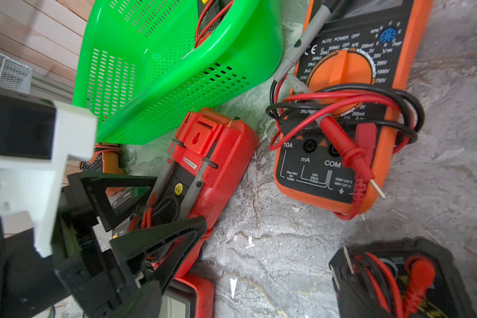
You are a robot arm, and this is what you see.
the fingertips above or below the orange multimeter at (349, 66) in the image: below
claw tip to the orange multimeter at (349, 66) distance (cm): 14.6
